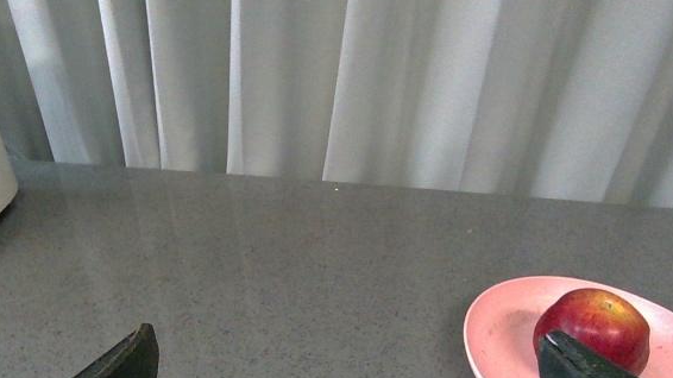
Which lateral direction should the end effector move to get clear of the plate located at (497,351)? left
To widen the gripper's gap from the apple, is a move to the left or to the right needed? left
